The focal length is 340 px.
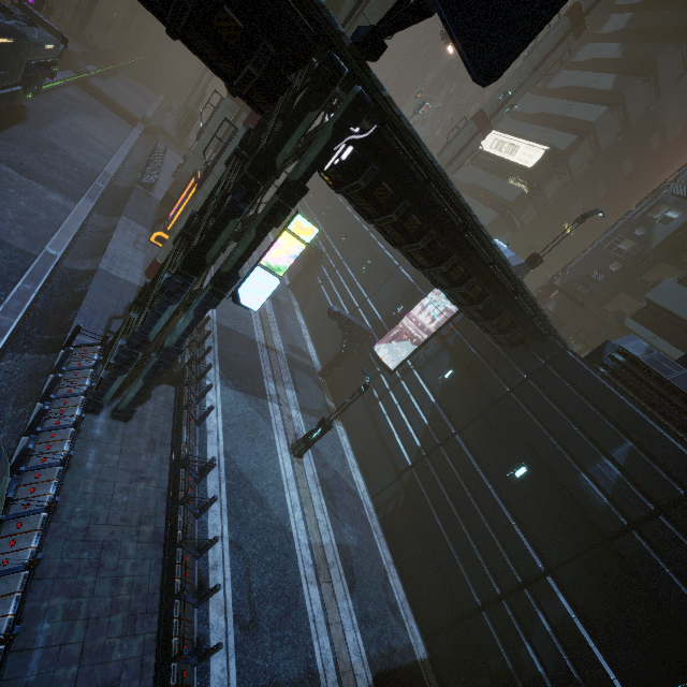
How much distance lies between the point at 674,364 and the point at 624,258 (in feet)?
52.3

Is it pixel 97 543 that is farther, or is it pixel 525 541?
pixel 525 541

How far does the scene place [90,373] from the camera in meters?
11.2

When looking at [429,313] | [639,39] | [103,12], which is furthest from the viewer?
[103,12]

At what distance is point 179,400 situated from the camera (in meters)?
13.4

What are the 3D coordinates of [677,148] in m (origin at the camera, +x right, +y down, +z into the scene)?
(34.95, -20.37, 35.91)

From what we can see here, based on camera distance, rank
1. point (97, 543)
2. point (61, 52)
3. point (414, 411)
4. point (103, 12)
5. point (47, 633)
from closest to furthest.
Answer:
1. point (47, 633)
2. point (97, 543)
3. point (414, 411)
4. point (61, 52)
5. point (103, 12)

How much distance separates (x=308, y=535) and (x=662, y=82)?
4626 cm

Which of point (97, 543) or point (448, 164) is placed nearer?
point (97, 543)

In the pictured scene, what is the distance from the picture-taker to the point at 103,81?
42969mm

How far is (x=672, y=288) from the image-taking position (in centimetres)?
2064

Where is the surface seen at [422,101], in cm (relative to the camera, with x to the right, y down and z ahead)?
(759, -2328, 3303)

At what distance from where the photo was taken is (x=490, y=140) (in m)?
38.6

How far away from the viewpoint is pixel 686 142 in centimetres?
3572

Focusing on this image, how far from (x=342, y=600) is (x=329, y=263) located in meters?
24.4

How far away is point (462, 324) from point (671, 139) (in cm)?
3724

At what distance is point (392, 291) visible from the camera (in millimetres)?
23625

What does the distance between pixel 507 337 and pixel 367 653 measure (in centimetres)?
1296

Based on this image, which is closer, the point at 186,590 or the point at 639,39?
the point at 186,590

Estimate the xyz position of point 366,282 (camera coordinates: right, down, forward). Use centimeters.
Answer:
(175, -459, 2602)

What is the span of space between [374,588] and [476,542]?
4594mm

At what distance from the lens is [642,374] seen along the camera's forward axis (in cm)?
1272

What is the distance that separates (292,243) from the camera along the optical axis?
31.0 feet
